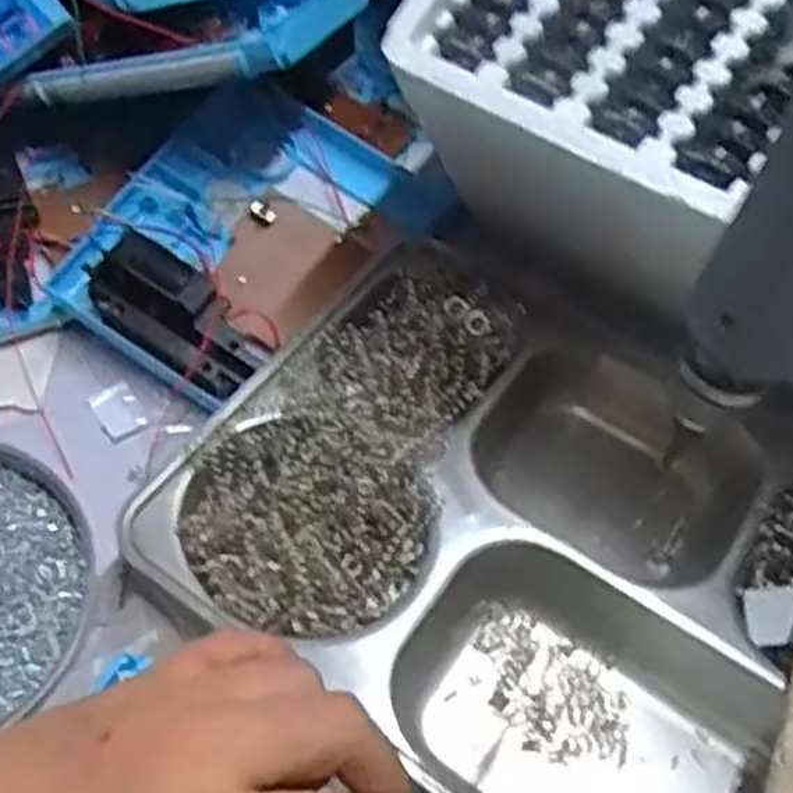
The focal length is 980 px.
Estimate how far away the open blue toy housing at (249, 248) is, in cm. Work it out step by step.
Edges: (186, 399), (430, 155)
Physical size ≈ 17.4 cm
Apparent size = √((430 - 186)² + (399 - 155)²) = 345 px
Distance = focal length · physical size / apparent size = 980 · 17.4 / 345 = 49.4 cm
